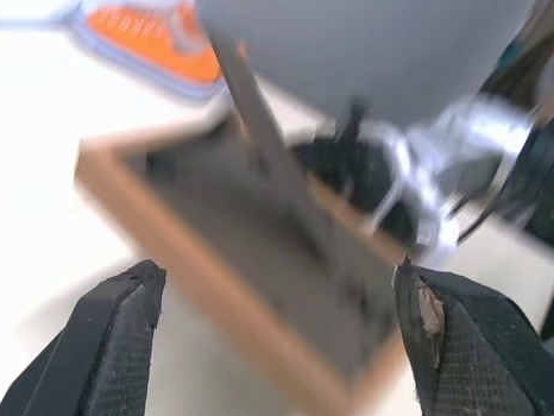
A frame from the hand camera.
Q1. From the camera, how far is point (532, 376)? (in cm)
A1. ~6.4 cm

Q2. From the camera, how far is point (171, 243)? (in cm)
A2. ~18.7 cm

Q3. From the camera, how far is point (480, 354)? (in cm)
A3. ~7.1 cm

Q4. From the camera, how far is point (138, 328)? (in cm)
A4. ~8.4 cm

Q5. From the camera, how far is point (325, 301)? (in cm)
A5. ~20.6 cm

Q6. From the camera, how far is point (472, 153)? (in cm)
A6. ~35.6 cm

